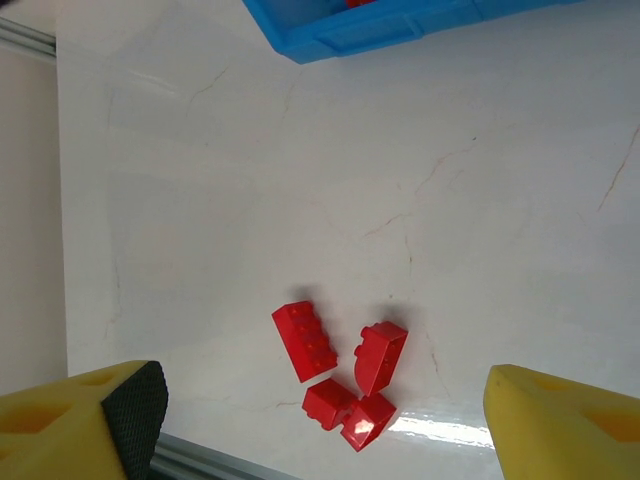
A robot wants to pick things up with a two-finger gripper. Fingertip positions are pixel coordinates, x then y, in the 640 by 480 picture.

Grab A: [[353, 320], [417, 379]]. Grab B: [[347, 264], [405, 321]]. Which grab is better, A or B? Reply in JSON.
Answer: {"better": "A", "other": "finger_hits_object"}

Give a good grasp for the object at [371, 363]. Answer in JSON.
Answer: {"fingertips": [[357, 338], [408, 368]]}

